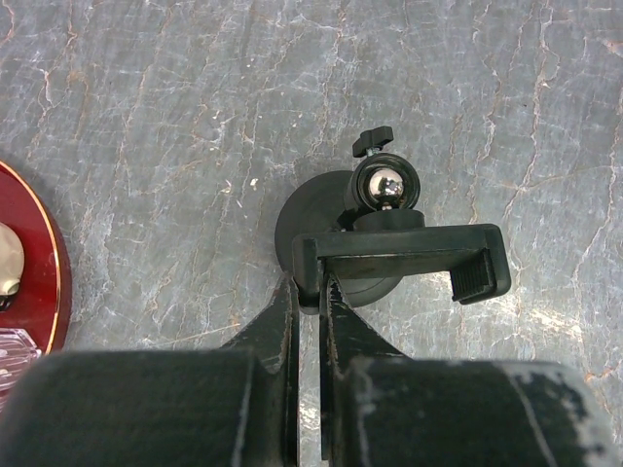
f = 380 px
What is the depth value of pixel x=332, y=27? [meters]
The depth is 0.365 metres.
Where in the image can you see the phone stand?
x=384, y=248
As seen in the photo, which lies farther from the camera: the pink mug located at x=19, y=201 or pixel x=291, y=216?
There isn't a pink mug in this view.
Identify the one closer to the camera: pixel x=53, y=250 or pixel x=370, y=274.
It's pixel x=370, y=274.
